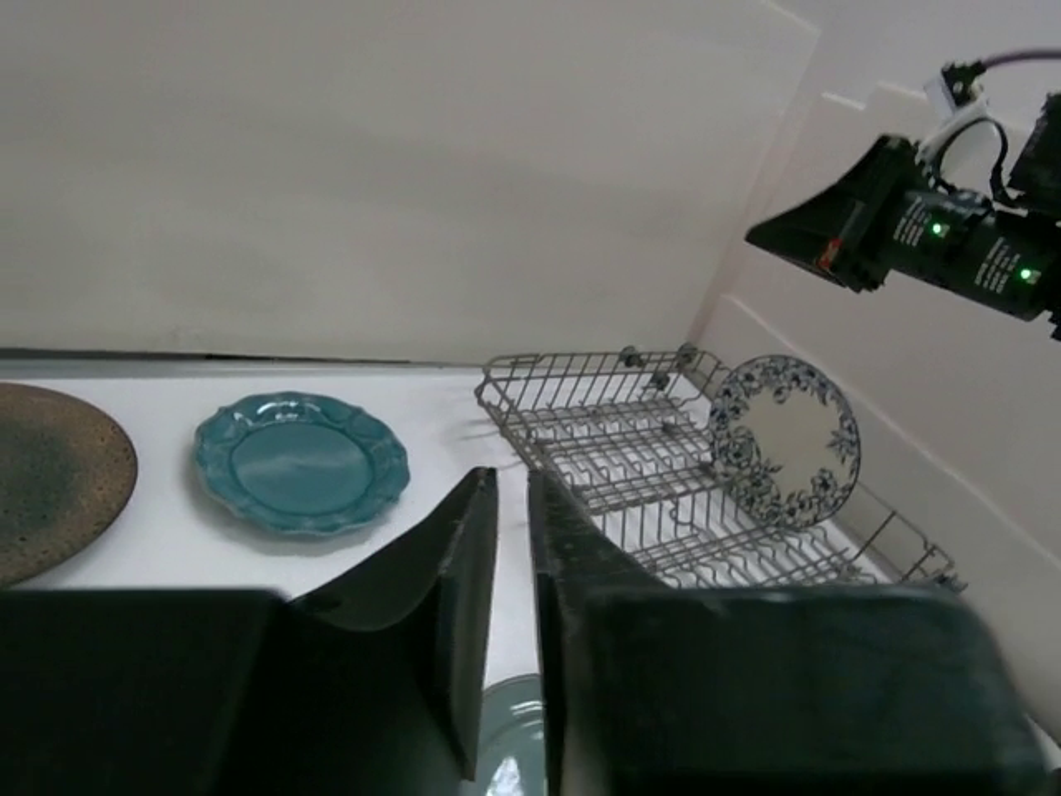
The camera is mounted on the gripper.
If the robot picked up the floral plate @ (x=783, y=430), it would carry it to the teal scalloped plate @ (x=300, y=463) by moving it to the left in the frame.
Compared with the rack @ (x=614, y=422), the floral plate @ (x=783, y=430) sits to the right in the photo.
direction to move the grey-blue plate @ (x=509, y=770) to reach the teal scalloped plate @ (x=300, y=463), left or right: left
